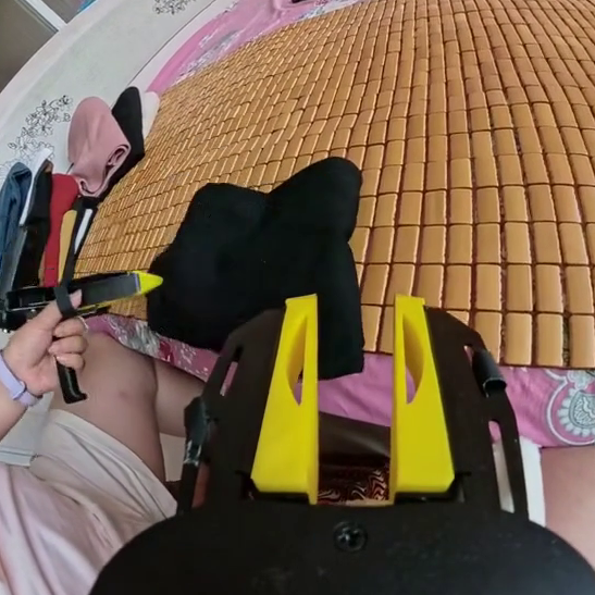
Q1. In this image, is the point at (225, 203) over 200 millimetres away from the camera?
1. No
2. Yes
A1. 2. Yes

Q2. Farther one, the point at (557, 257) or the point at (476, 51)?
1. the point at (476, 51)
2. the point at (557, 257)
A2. 1. the point at (476, 51)

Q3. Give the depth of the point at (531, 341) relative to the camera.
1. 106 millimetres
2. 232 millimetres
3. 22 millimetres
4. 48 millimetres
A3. 2. 232 millimetres

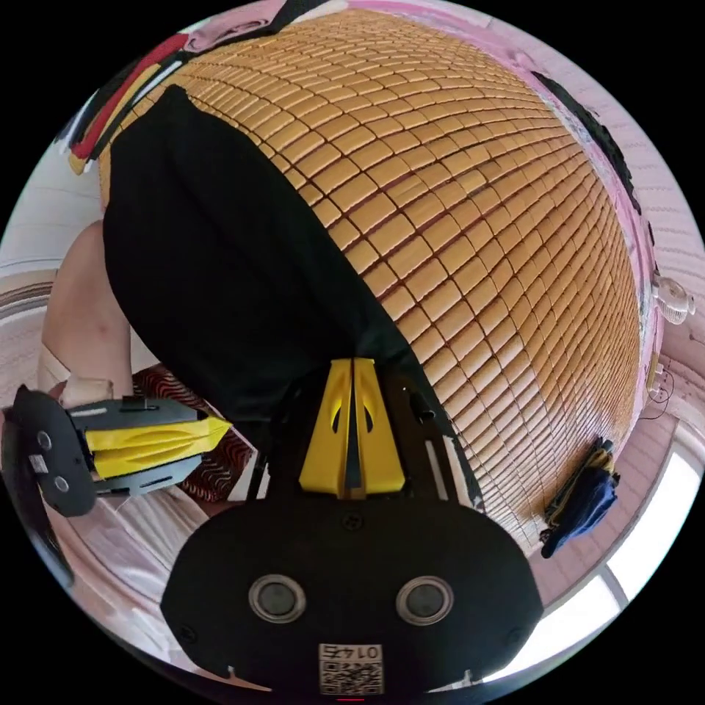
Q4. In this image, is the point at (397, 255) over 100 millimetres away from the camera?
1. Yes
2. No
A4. 1. Yes

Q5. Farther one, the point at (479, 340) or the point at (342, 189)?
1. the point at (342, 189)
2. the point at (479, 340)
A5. 2. the point at (479, 340)

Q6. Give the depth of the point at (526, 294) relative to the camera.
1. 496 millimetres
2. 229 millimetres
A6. 2. 229 millimetres

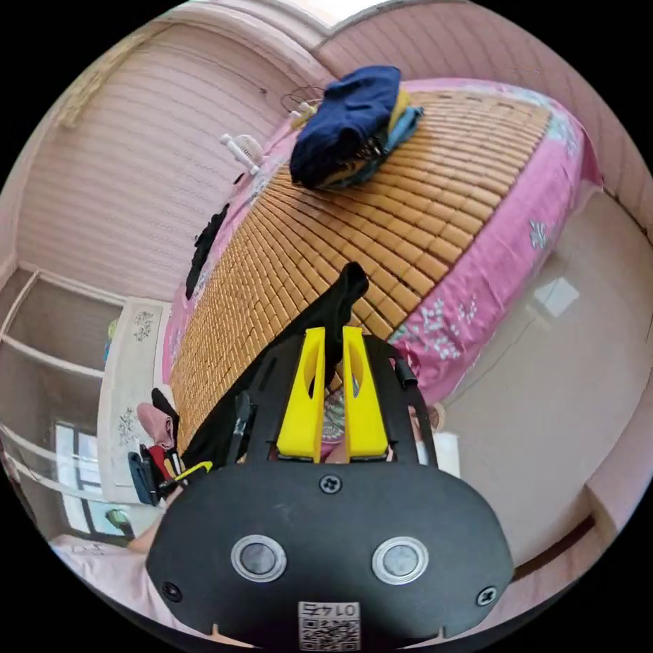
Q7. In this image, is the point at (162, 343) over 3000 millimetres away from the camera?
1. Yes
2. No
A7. 2. No

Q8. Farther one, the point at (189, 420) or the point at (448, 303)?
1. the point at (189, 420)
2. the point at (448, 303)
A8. 1. the point at (189, 420)

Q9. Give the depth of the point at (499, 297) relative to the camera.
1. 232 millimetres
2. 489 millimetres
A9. 1. 232 millimetres

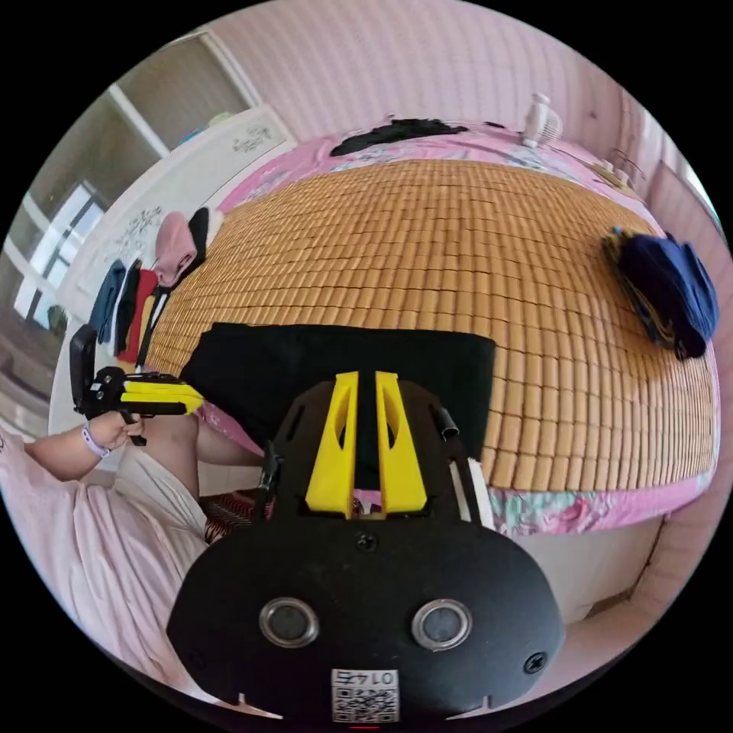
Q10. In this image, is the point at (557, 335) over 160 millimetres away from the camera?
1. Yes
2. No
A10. 1. Yes

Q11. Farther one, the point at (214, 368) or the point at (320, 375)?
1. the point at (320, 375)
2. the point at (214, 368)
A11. 2. the point at (214, 368)

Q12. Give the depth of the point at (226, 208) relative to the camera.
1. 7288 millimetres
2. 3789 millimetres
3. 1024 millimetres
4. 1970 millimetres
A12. 3. 1024 millimetres

